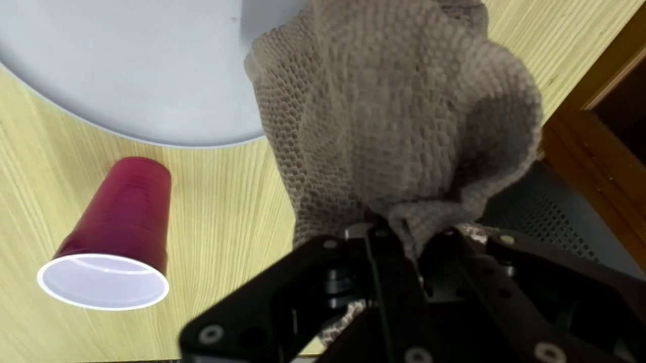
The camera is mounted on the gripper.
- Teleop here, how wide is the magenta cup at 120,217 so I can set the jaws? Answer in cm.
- 8.6 centimeters
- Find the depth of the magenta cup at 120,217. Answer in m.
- 0.299 meters
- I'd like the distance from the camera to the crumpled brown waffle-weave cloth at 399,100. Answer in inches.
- 5.1 inches
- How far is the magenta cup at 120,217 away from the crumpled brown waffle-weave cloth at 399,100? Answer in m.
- 0.262 meters
